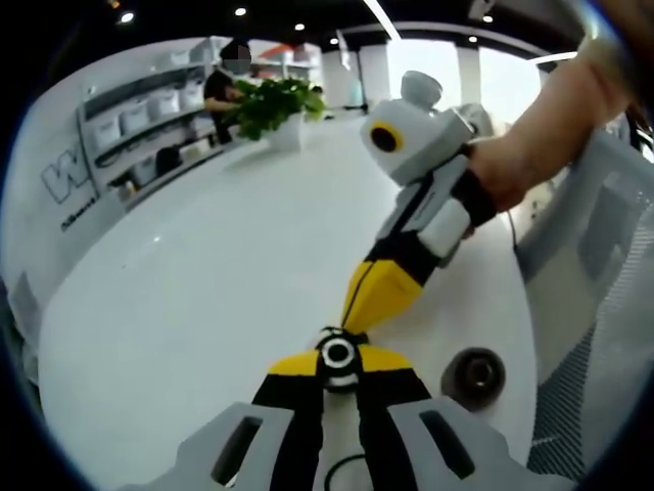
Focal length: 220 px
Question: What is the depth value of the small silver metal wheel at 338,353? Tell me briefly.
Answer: Looks like 11.8 cm.

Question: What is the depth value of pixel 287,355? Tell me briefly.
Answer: Looks like 14.1 cm.

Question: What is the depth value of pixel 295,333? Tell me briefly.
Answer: Looks like 15.6 cm.

